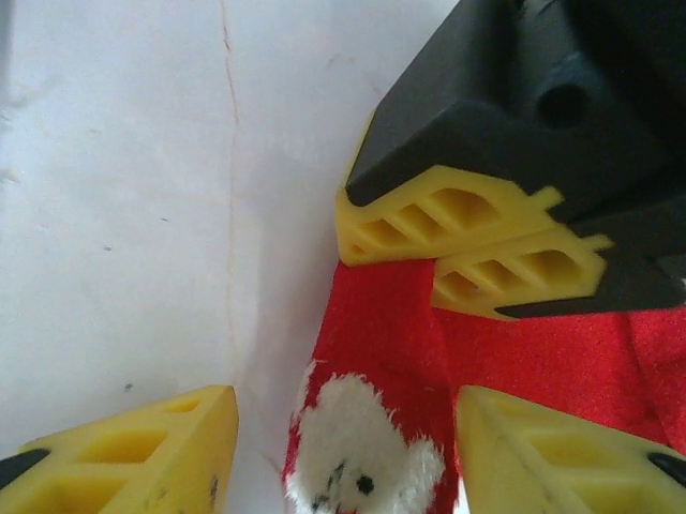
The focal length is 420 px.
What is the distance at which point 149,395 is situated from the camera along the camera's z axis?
10.2 centimetres

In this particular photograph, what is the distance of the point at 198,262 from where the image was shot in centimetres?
11.3

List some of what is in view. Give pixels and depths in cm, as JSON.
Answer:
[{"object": "red sock", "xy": [386, 322], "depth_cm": 9.7}]

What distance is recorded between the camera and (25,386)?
0.093m

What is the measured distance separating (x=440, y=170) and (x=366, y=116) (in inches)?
3.29

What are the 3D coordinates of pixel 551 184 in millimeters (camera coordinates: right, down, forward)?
(30, -10, 60)

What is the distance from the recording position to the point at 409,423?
0.290ft

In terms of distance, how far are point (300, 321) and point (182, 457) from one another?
0.192 feet

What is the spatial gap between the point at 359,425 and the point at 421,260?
0.038 meters

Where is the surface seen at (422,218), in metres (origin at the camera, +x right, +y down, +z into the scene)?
(0.017, -0.008, 0.085)

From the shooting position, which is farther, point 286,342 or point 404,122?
point 286,342

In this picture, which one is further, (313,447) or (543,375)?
(543,375)

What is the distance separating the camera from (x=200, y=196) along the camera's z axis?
0.116m

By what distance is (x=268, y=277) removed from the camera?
0.119 meters

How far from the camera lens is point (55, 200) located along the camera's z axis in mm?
103

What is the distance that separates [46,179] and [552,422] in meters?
0.123

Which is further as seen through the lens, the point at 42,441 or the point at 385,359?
the point at 385,359

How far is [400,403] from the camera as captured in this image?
9.0 cm
